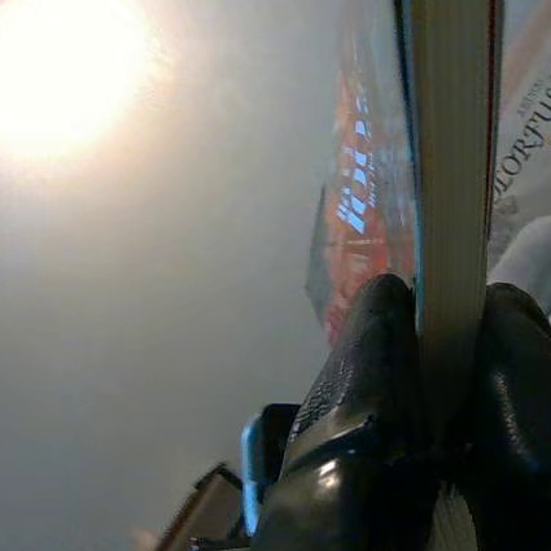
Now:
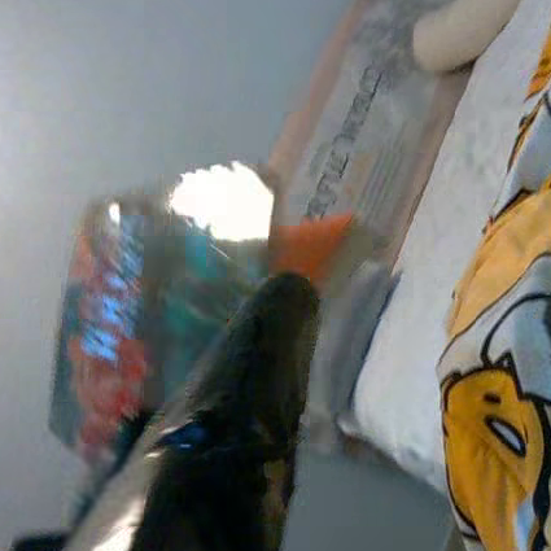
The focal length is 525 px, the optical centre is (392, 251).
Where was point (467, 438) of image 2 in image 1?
out of view
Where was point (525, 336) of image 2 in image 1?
out of view
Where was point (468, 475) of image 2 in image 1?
out of view
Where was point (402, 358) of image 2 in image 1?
out of view
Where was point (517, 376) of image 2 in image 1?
out of view
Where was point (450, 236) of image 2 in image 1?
out of view
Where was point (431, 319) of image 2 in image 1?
out of view
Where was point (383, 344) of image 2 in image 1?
out of view
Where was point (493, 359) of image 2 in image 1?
out of view
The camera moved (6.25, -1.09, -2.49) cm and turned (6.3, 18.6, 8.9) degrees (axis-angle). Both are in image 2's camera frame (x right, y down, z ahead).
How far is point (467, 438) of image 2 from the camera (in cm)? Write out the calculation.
Match in image 1: out of view, so can't triangulate
Estimated depth: about 33.9 cm
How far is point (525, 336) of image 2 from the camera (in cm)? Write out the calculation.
Match in image 1: out of view, so can't triangulate
Estimated depth: about 35.4 cm
